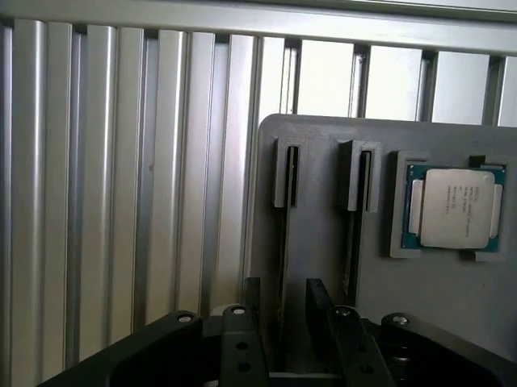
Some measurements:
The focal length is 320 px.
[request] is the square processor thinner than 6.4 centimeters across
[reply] Yes
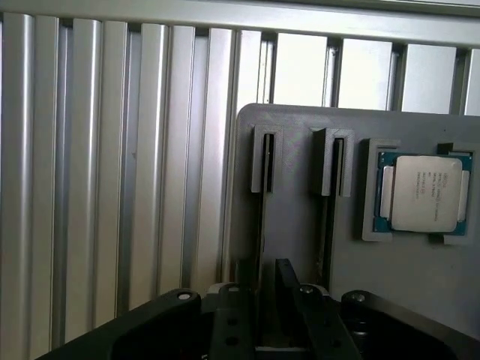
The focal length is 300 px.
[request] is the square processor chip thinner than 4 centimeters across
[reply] No
